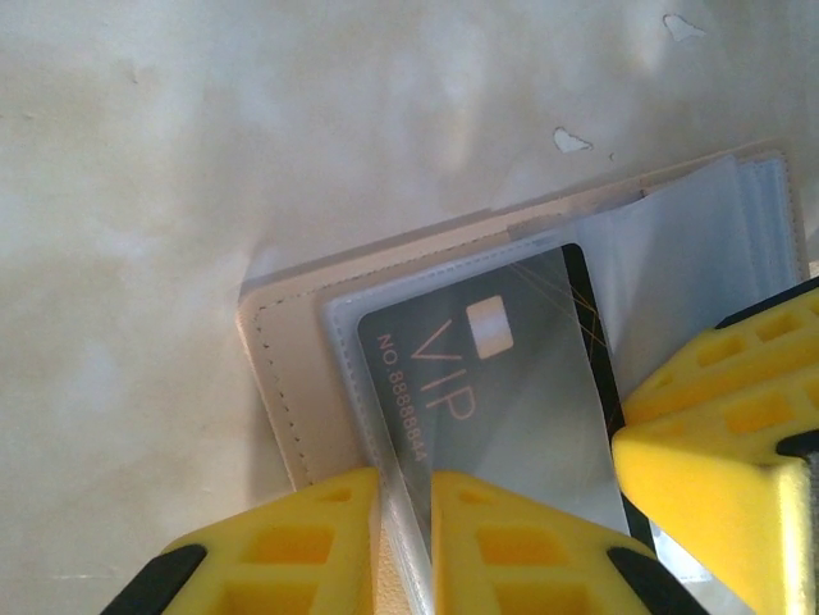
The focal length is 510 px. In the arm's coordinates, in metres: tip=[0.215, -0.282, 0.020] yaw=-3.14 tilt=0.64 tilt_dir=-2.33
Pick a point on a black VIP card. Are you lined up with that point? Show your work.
Black VIP card: at (499, 386)
Spot straight below the gripper: (397, 490)
Gap right in the image ≈ 0.022 m
Gap up in the image ≈ 0.019 m
Image right, in the arm's axes = (cos(yaw), sin(yaw)) = (cos(-3.14), sin(-3.14)) = (-1.000, -0.002)
Image up, in the arm's axes = (-sin(yaw), cos(yaw)) = (0.002, -1.000)
Move = gap right × image right + gap up × image up = 0.022 × (-1.000, -0.002) + 0.019 × (0.002, -1.000) = (-0.022, -0.019) m
Target = tip + move = (0.215, -0.282) + (-0.022, -0.019) = (0.193, -0.301) m
Length of the move = √((-0.022)² + (-0.019)²) = 0.029 m
Lined up (within 0.02 m)? 0.029 ≥ 0.02, so no
